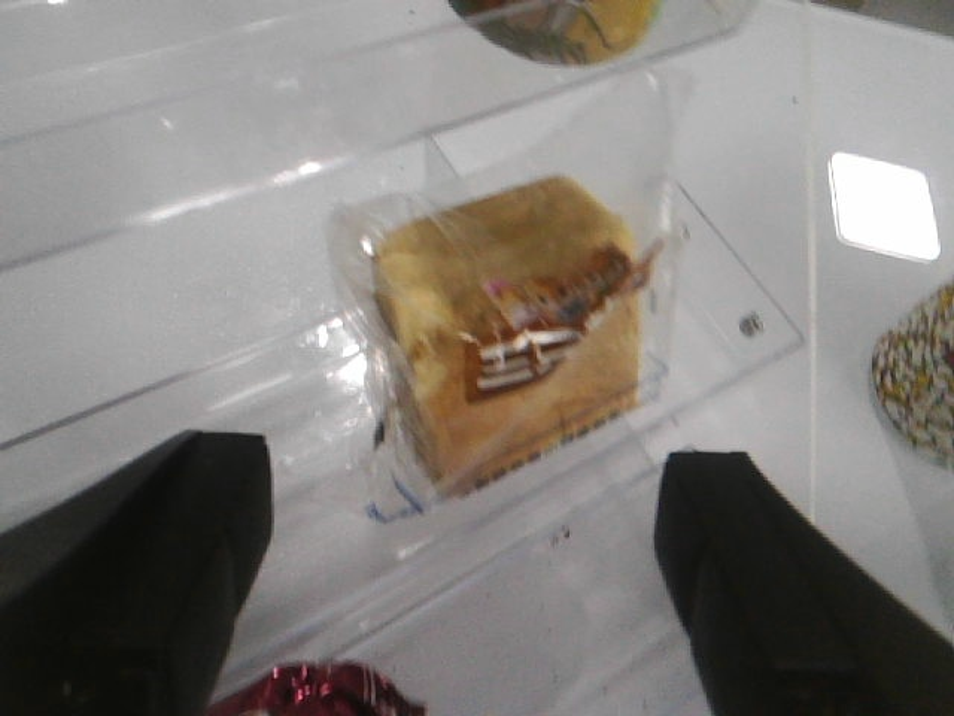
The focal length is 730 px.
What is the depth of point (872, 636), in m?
0.07
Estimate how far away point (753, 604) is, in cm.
7.7
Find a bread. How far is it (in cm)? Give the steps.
Pixel: (471, 260)
Endpoints: (408, 367), (634, 292)
Size in pixels = sqrt((634 - 408)**2 + (367 - 292)**2) = 238 px
Actual size ~ 6.4 cm
Distance = focal length * actual size / size in pixels = 730 * 6.4 / 238 = 19.6 cm
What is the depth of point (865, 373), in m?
0.41
